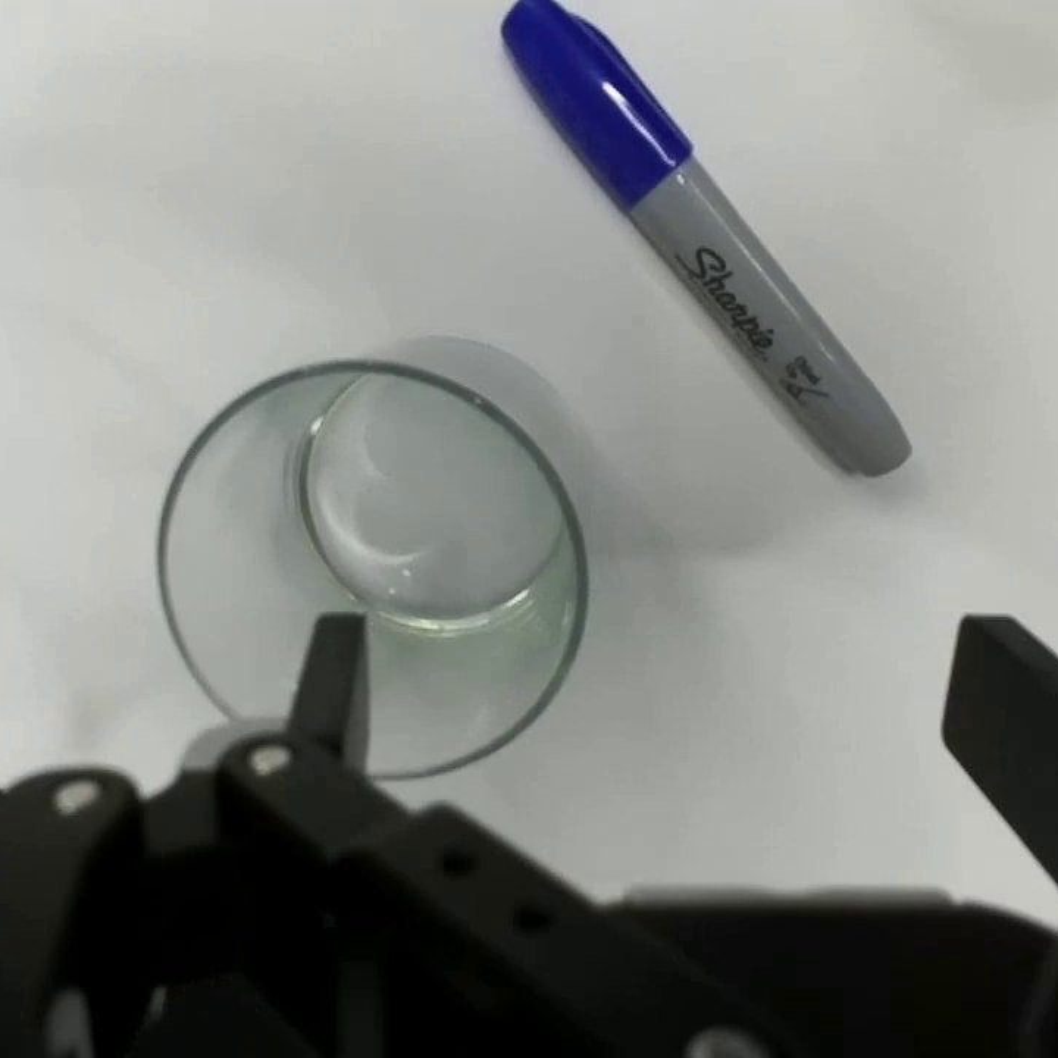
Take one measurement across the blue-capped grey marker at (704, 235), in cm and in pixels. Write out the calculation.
Physical size ≈ 1.9 cm
Endpoints: (668, 265), (736, 210)
Size in the image = √((736 - 668)² + (265 - 210)²) = 87 px
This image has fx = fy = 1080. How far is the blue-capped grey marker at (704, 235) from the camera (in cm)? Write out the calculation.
Depth = focal length · physical size / size in the image = 1080 · 1.9 / 87 = 23.6 cm
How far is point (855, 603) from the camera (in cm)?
27.5
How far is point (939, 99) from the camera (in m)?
0.24
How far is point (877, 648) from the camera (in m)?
0.28
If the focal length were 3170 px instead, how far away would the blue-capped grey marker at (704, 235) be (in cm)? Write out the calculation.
Depth = focal length · physical size / size in the image = 3170 · 1.9 / 87 = 69.2 cm
